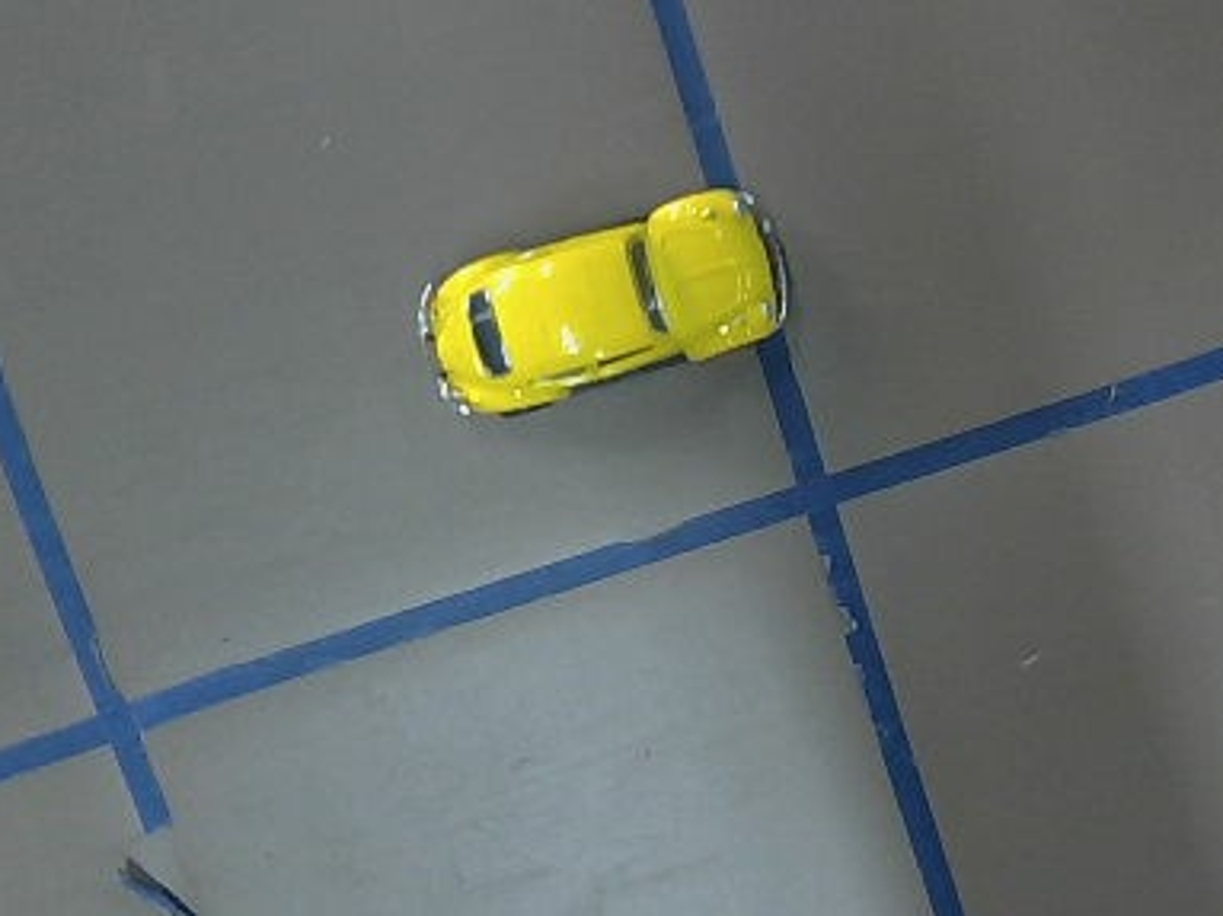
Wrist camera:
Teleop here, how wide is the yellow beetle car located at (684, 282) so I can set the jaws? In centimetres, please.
4.1 centimetres
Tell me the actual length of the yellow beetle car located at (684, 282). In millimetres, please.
111 millimetres
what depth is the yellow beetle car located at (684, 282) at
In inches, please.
17.5 inches
